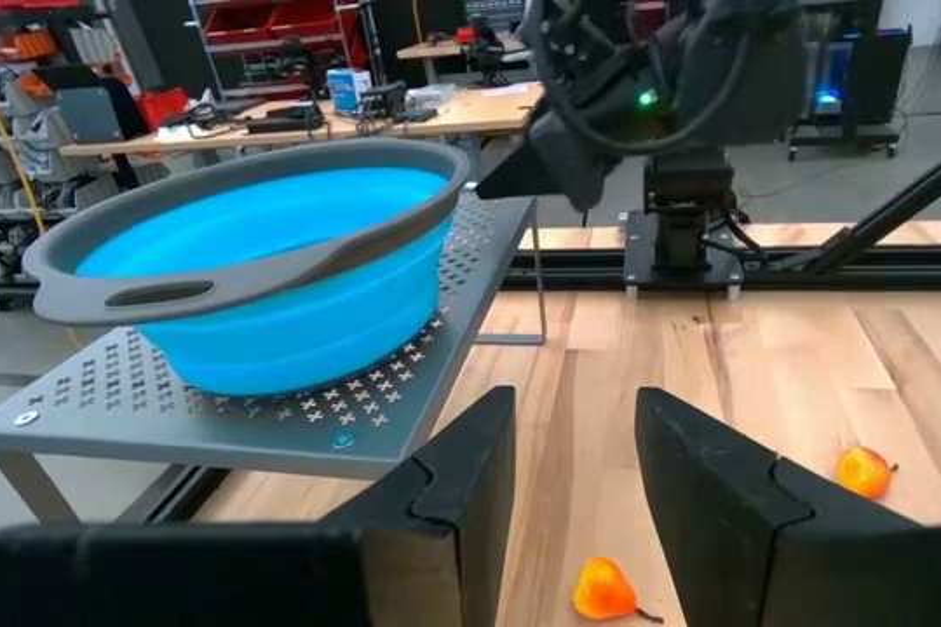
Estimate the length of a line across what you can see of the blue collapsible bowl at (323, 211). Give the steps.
Actual size ~ 14.6 cm
Edge pixels: (51, 320), (443, 237)
Size in pixels = sqrt((443 - 51)**2 + (320 - 237)**2) = 401 px
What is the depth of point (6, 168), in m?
2.353
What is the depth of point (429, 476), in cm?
6.9
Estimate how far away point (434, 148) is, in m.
0.323
